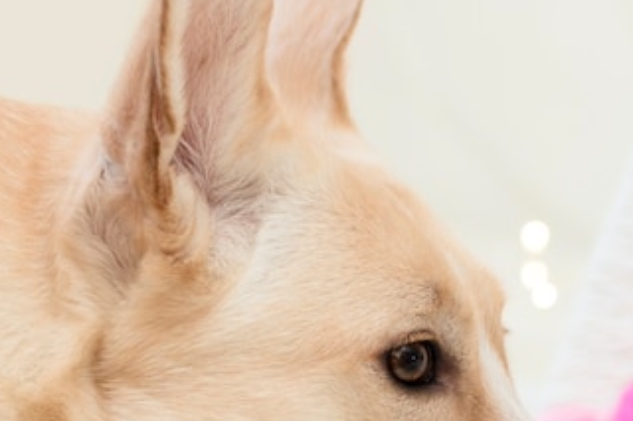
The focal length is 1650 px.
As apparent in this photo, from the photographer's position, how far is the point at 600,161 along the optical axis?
407 centimetres

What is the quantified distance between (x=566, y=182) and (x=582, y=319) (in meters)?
1.62

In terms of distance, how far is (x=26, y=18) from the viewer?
3.79 metres

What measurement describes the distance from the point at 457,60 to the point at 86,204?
2.85 meters

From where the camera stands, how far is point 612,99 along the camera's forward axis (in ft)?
13.4

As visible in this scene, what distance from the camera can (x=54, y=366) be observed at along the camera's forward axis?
4.43 feet

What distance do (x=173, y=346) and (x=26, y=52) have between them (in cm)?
249

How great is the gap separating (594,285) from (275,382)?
3.99ft

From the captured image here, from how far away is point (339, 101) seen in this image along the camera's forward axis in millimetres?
1815

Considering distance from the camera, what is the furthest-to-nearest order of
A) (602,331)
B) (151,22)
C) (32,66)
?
(32,66), (602,331), (151,22)

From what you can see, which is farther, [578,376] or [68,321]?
[578,376]

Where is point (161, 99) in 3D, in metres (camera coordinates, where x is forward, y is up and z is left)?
(1.36, 0.09, 0.13)

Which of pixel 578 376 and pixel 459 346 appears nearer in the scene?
pixel 459 346

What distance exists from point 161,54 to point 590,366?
1281 millimetres

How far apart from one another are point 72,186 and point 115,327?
136 mm

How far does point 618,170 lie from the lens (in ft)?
13.3

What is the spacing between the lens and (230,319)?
1.39 m

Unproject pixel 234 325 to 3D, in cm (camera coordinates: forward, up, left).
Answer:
(139, -10, 7)

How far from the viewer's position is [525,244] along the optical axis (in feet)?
12.7

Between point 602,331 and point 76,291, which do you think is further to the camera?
point 602,331

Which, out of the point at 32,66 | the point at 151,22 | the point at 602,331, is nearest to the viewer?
the point at 151,22

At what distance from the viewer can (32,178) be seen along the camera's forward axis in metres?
1.49

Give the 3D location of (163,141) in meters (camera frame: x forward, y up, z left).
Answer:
(1.36, 0.06, 0.12)
